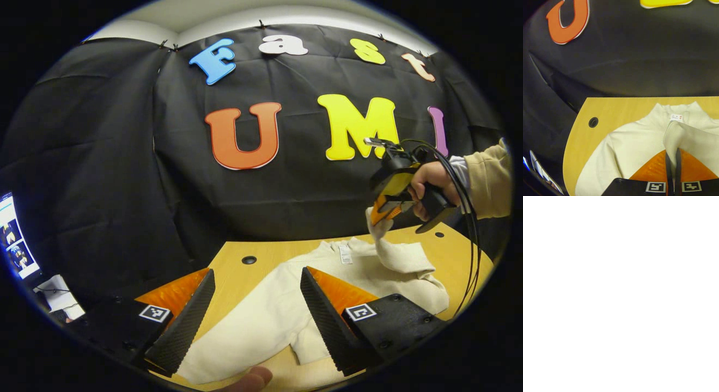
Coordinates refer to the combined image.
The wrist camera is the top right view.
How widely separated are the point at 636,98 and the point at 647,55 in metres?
0.238

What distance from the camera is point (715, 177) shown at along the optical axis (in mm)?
50

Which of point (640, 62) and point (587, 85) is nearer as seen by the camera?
point (640, 62)

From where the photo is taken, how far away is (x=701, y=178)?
0.182ft

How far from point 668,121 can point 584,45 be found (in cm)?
41.7

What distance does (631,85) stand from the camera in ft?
1.499

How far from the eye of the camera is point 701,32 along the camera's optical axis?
0.607 ft

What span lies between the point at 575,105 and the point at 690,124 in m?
0.802

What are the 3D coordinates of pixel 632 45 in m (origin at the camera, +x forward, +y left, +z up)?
(0.304, -0.020, 0.169)

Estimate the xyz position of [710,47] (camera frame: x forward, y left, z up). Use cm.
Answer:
(20.3, -20.8, 15.5)

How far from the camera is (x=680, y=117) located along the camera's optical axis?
33.6 cm

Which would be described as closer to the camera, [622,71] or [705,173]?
[705,173]

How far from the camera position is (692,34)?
20.1 centimetres

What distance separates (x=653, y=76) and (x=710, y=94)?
23.7cm

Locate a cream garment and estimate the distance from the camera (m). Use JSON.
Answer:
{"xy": [621, 146], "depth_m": 0.364}

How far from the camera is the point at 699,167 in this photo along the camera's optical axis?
7.3 centimetres

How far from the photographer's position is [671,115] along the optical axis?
35.9 cm

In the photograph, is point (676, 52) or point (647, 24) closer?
point (647, 24)
